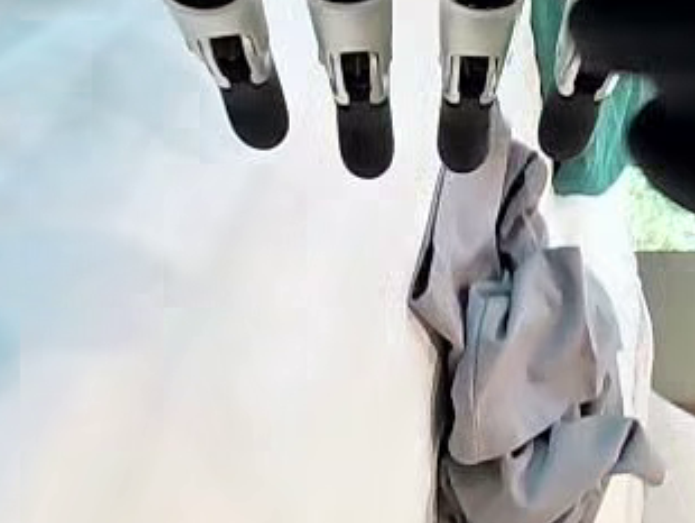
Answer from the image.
The distance of the surface at (x=691, y=79) from the surface at (x=68, y=239) is about 164 millimetres.
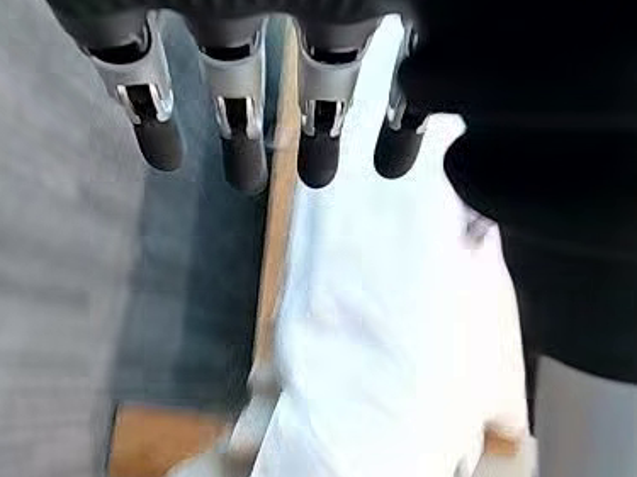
The distance of the surface at (x=85, y=185) from the surface at (x=388, y=294) is about 503 millimetres.
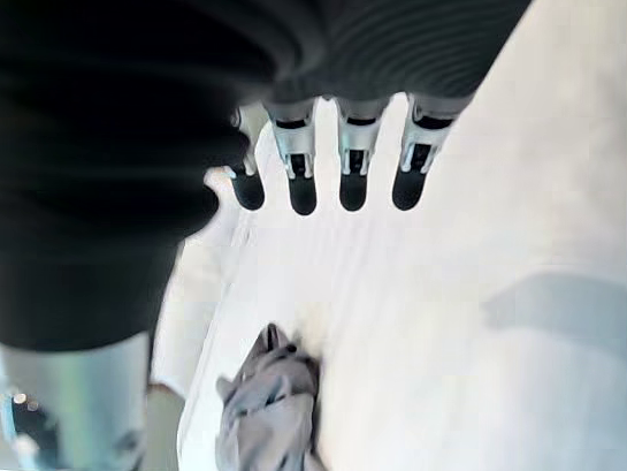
The distance of the surface at (x=570, y=247) from the surface at (x=112, y=386) is about 223 millimetres.
